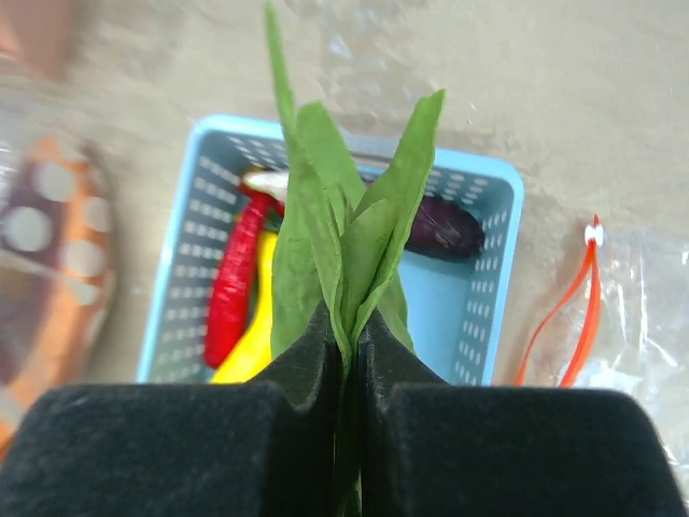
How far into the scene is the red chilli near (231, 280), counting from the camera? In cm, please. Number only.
30.3
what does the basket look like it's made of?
light blue plastic
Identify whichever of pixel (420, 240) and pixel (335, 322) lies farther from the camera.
pixel (420, 240)
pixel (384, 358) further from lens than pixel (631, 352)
nope
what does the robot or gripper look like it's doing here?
it seems to be holding something green and leafy over a basket, either picking it up or putting it in.
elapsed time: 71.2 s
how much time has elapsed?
71.2 seconds have elapsed.
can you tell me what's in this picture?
a dark gripper holds a green leafy thing above a light blue basket with red, yellow and dark purple vegetable-like items in it, with a patterned item to the left and a clear bag with an orange-red strap to the right.
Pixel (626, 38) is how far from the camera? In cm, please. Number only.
32.6
